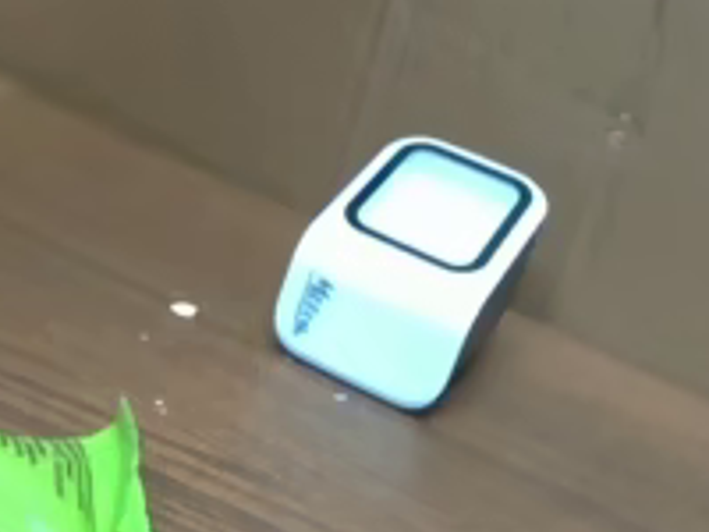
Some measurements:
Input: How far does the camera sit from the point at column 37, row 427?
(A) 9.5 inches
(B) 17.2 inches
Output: B
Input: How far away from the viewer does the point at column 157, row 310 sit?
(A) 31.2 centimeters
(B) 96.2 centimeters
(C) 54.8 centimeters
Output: C
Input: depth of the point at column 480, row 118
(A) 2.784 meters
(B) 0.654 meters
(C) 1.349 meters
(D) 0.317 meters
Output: B
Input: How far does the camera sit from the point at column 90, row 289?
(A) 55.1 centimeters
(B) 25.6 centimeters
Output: A
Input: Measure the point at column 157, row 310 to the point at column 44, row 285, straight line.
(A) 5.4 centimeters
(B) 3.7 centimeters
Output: A
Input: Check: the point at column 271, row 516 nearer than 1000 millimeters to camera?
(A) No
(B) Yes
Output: B
